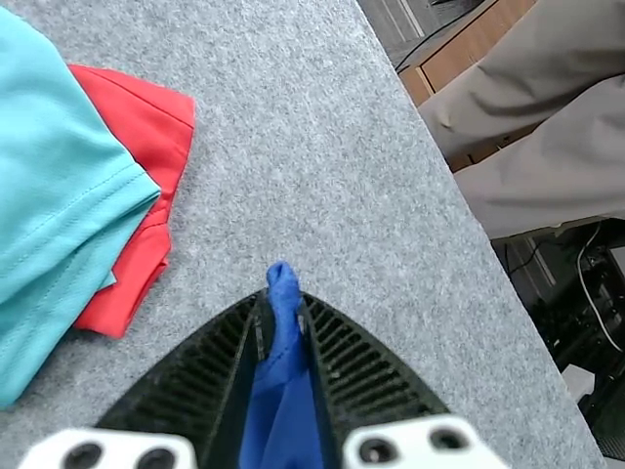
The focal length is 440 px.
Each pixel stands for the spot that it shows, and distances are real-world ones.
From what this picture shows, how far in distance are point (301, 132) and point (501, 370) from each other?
0.730ft

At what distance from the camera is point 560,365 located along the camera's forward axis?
121.4 centimetres

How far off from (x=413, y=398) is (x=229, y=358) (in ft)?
0.14

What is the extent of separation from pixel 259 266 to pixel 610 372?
1308 mm

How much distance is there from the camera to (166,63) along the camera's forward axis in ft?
0.80

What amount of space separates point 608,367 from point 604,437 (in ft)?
0.84

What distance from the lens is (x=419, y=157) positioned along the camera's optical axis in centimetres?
31.6

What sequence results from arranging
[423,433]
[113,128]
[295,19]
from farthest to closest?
[295,19]
[113,128]
[423,433]

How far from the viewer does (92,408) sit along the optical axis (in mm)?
205

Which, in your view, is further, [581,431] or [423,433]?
[581,431]

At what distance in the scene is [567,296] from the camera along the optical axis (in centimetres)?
138.2

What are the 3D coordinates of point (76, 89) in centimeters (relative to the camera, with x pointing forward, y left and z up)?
(17.8, 9.0, 5.6)

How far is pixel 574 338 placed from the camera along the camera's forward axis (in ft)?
4.20

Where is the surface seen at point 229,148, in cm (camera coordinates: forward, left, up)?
(25.4, 4.1, 4.6)

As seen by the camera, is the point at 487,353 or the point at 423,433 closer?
the point at 423,433

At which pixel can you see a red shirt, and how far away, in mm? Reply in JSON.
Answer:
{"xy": [138, 157], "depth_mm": 203}

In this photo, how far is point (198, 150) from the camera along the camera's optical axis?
246 mm

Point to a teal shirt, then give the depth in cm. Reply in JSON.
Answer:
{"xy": [49, 187], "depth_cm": 17.1}

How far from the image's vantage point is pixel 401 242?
0.30 meters
